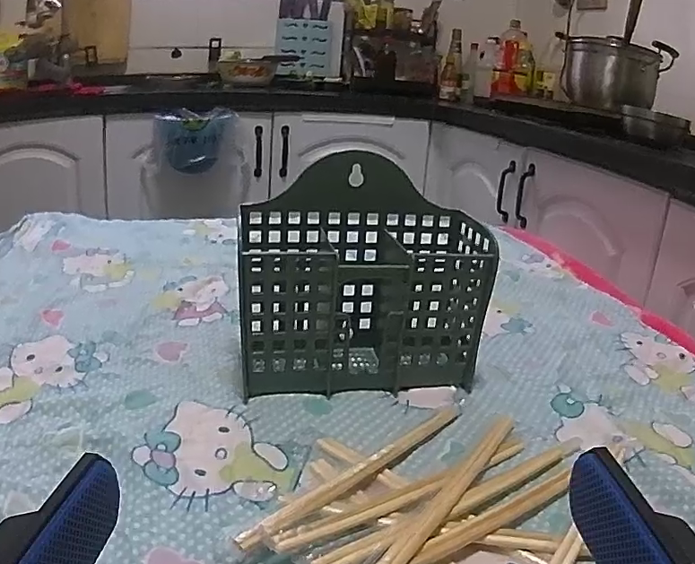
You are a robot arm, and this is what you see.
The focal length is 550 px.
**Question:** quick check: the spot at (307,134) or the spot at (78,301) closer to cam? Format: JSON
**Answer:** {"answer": "spot at (78,301)"}

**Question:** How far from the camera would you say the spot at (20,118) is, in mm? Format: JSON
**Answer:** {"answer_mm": 1126}

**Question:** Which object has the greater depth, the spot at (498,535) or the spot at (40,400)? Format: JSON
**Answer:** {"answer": "spot at (40,400)"}

